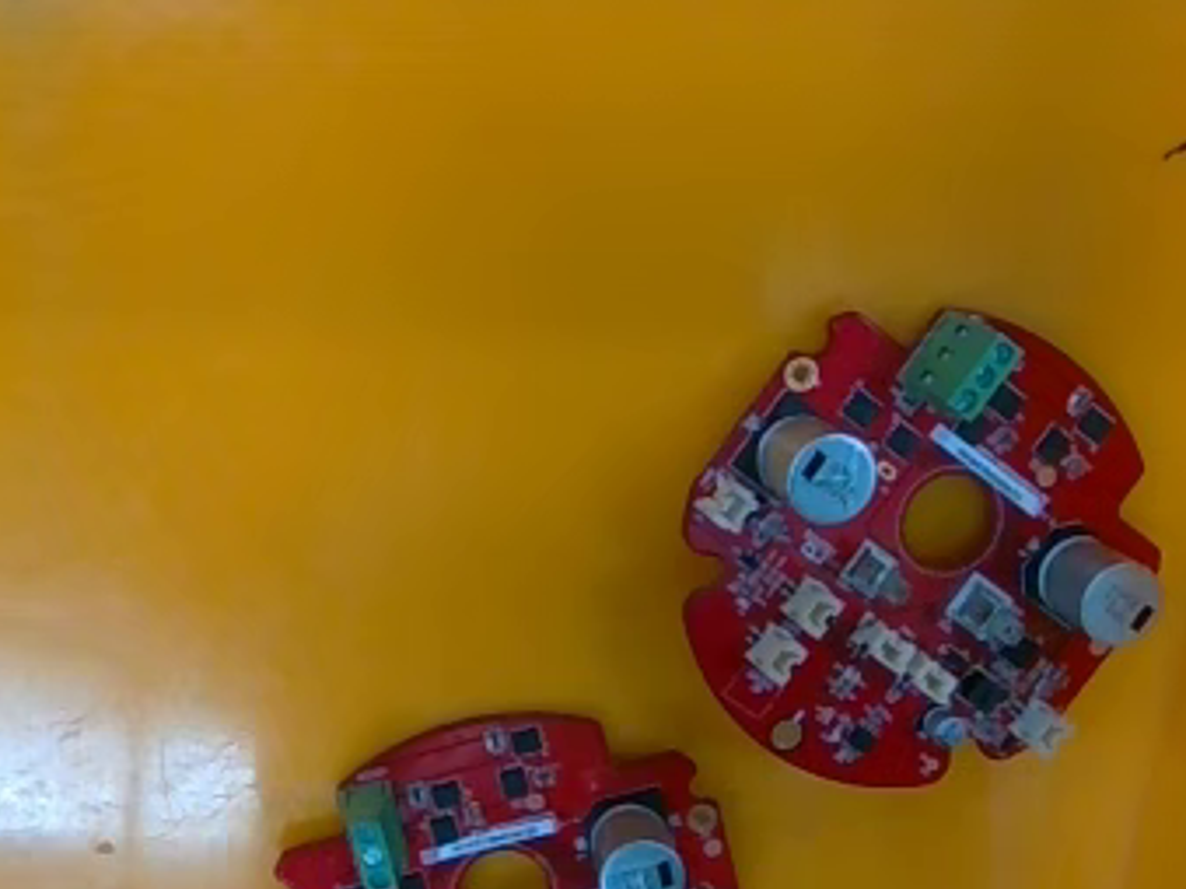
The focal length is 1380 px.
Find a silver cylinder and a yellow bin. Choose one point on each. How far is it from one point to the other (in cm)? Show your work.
Silver cylinder: pixel (823, 477), depth ≈ 23.1 cm
Yellow bin: pixel (110, 204), depth ≈ 23.7 cm
Offset across the image ≈ 12.9 cm
Depth offset = 23.7 - 23.1 = 0.6 cm
Distance = sqrt(offset across the image^2 + depth offset^2) = sqrt(12.9^2 + 0.6^2) = 12.9 cm
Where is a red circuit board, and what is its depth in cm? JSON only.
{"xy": [547, 789], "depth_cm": 27.0}
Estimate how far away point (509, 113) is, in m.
0.23
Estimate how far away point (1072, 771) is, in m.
0.28
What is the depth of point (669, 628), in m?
0.27
